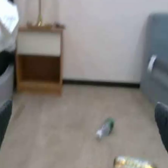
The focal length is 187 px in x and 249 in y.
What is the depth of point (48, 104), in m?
1.53
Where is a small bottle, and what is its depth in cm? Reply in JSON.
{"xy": [105, 127], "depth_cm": 114.6}
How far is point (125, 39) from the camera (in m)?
1.89
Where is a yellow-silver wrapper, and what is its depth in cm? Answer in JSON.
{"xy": [136, 165], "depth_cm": 91.5}
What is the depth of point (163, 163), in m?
0.96
